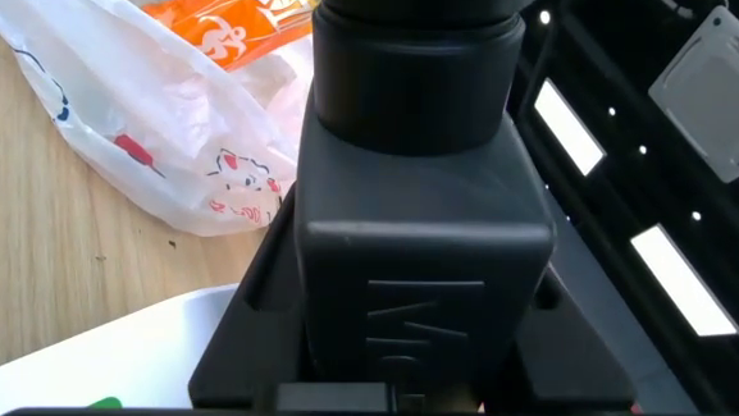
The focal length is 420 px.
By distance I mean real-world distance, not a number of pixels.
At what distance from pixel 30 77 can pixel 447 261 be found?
175mm

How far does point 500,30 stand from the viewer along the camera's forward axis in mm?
61

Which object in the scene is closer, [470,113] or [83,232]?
[470,113]

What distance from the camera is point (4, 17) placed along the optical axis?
0.467 feet

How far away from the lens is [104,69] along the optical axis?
166mm

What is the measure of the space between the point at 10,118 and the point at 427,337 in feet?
0.575

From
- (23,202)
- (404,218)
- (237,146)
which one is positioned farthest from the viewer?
(237,146)

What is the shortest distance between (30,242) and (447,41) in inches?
5.89

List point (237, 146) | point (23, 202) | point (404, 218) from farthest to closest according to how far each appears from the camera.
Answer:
point (237, 146) > point (23, 202) > point (404, 218)

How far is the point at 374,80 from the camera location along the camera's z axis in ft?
0.204

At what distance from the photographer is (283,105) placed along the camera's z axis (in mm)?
345

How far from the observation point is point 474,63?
0.200 ft

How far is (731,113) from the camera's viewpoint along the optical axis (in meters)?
2.746

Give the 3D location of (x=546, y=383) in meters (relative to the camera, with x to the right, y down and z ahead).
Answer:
(0.029, 0.029, 0.070)

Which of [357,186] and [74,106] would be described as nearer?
[357,186]

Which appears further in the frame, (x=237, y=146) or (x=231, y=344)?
(x=237, y=146)

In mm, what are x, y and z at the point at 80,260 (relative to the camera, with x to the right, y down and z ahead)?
(-108, 20, 151)

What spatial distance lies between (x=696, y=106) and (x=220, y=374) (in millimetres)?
3760

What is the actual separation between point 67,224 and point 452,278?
0.156 m

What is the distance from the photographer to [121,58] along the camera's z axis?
0.168 meters

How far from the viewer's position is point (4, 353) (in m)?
0.112

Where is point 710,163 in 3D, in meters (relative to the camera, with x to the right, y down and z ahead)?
(2.411, -0.319, 2.998)
